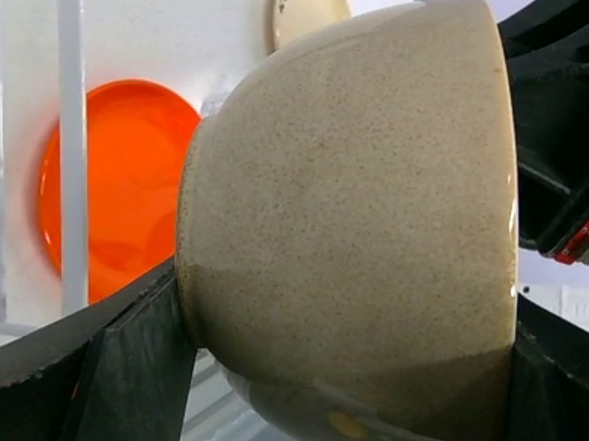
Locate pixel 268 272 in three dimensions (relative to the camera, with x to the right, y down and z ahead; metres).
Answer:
(-0.004, 0.009, 0.106)

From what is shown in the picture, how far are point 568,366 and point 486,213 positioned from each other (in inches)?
1.00

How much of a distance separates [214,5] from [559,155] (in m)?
0.356

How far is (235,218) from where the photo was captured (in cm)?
10.9

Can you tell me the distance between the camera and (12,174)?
0.330 m

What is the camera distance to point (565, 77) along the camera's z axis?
15.6cm

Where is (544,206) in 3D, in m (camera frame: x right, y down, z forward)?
(0.080, -0.005, 0.182)

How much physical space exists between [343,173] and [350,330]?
0.027 metres

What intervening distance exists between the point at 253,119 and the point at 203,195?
0.017 meters

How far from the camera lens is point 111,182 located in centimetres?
37.5

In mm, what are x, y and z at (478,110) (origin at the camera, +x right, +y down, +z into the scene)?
(30, -18, 93)

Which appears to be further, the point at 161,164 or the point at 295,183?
the point at 161,164

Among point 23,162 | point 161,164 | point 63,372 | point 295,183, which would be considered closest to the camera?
point 63,372

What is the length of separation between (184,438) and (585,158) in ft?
1.189

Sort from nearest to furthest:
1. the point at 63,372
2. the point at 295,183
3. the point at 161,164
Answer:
the point at 63,372, the point at 295,183, the point at 161,164

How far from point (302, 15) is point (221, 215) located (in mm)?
491

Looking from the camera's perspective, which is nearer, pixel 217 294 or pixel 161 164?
pixel 217 294

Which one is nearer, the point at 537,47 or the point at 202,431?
the point at 537,47

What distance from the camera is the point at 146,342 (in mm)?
111

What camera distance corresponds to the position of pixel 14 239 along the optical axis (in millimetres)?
332

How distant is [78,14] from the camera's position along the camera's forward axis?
23.9 cm

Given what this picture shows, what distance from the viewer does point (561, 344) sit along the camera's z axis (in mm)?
85

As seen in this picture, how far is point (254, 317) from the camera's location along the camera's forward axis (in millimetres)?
109
